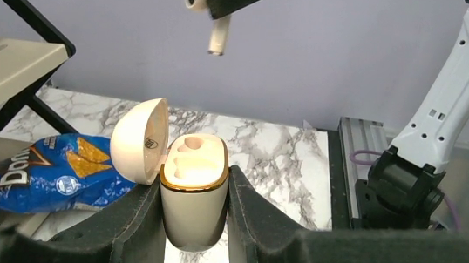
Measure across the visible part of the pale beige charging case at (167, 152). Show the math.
Actual size: about 5.0 cm
Opposite edges: (134, 108), (223, 226)
Apparent size = sqrt((223 - 134)^2 + (226 - 108)^2) = 148 px
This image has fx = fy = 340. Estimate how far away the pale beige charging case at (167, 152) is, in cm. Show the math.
Depth = focal length * actual size / apparent size = 340 * 5.0 / 148 = 11.5 cm
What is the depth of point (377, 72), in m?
0.70
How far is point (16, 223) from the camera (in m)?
0.48
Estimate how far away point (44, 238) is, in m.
0.50
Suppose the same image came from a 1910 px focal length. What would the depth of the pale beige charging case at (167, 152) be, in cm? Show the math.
Depth = focal length * actual size / apparent size = 1910 * 5.0 / 148 = 64.5 cm
